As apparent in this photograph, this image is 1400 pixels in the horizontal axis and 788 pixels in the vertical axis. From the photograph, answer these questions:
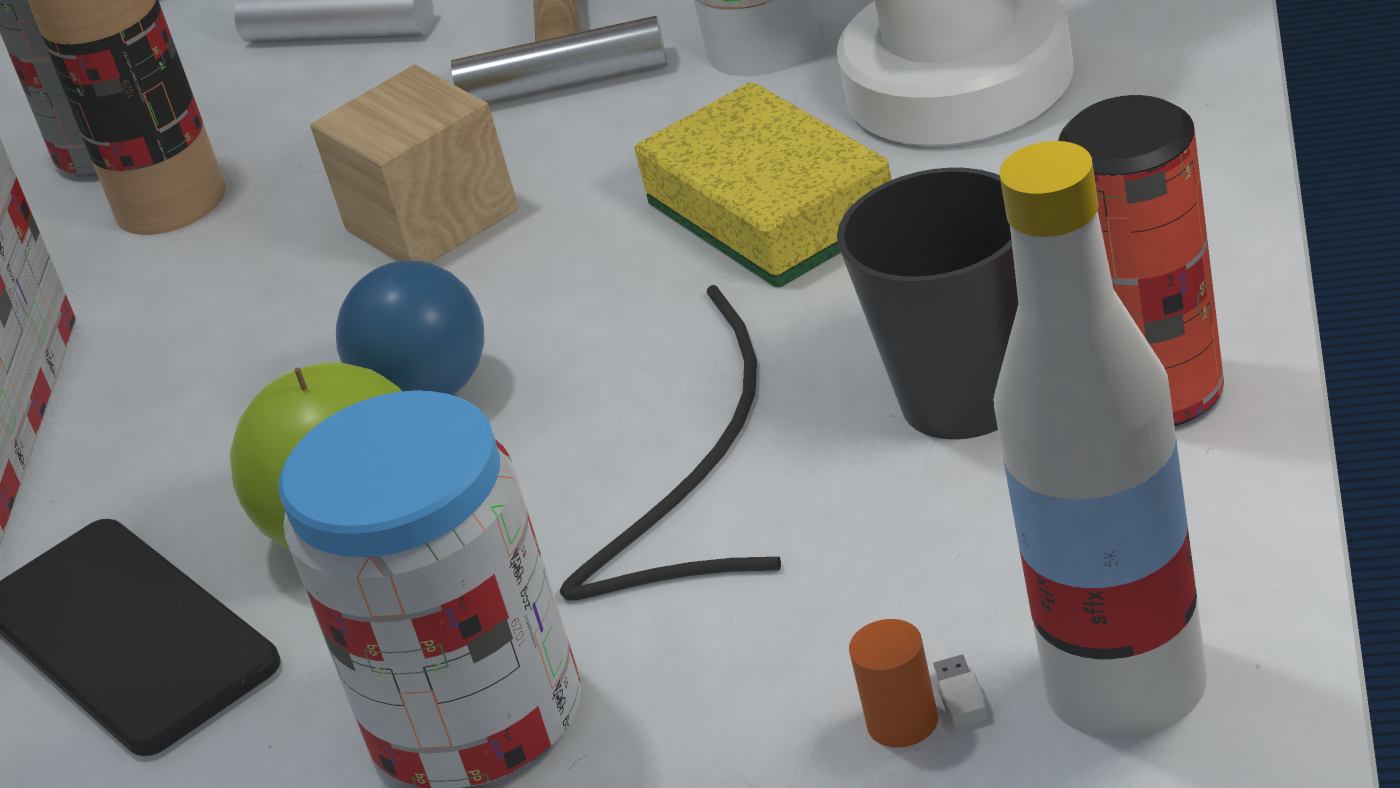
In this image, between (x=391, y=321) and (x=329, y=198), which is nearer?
(x=391, y=321)

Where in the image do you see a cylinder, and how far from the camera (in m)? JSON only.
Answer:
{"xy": [893, 682], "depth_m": 1.018}

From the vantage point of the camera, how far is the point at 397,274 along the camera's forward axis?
1238 millimetres

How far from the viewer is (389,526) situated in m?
0.988

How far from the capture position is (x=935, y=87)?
133.1cm

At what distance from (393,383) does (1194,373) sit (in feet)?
1.149

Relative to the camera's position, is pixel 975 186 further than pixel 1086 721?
Yes

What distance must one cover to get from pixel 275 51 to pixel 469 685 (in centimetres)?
63.4

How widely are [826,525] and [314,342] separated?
1.011 feet

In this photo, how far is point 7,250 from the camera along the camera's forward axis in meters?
1.313

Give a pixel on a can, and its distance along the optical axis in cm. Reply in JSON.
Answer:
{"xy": [1157, 236], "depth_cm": 109.0}

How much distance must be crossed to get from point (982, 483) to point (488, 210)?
339 mm

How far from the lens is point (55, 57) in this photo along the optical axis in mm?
1385

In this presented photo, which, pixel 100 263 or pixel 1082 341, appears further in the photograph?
pixel 100 263

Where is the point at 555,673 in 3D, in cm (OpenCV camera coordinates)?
(-5.5, 10.6, 106.1)

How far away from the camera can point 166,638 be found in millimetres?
1163

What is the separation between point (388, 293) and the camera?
1.231 metres

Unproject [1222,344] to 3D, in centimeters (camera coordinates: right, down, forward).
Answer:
(22.2, -2.1, 118.7)

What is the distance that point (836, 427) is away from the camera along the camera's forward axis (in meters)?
1.197
